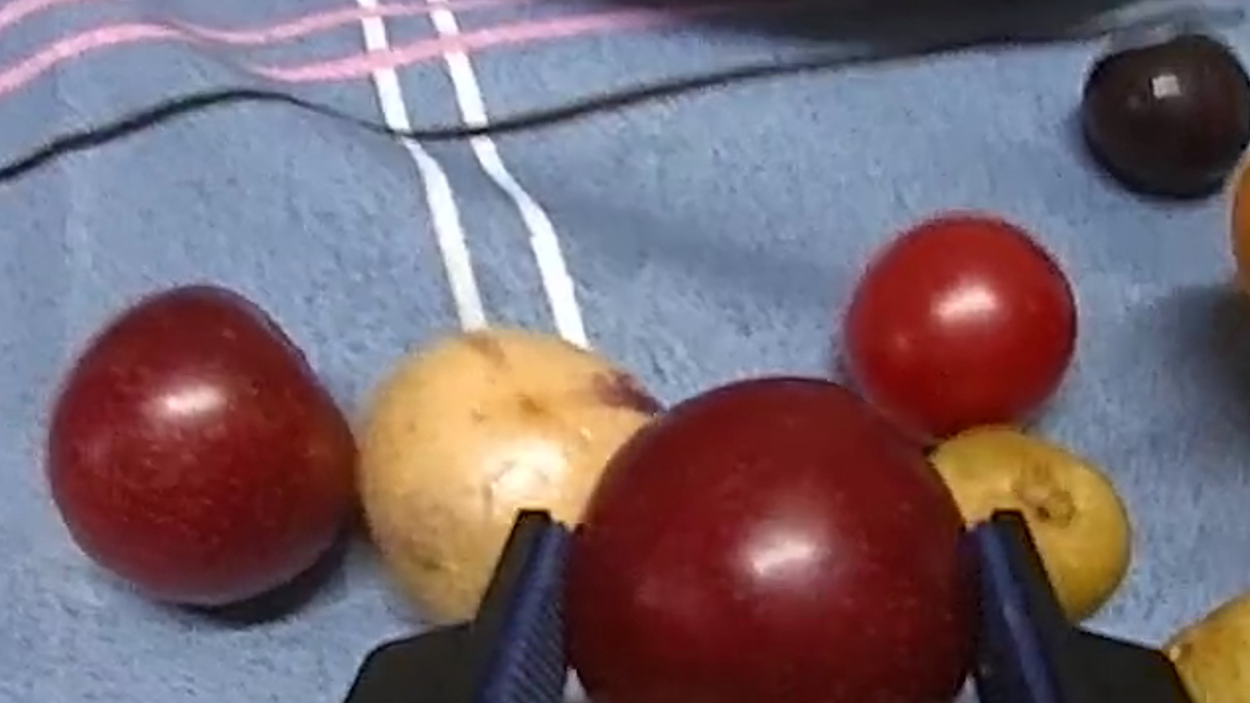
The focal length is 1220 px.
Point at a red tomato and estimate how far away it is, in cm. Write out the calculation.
Location: (956, 334)
Endpoints: (882, 250), (1037, 405)
Span in the image = sqrt((1037 - 882)**2 + (405 - 250)**2) = 219 px
Actual span ~ 2.9 cm
Distance from the camera = focal length * actual span / span in the image = 1220 * 2.9 / 219 = 16.2 cm
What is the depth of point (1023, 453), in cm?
14.3
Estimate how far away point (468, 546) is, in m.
0.128
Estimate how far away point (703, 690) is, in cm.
10.3
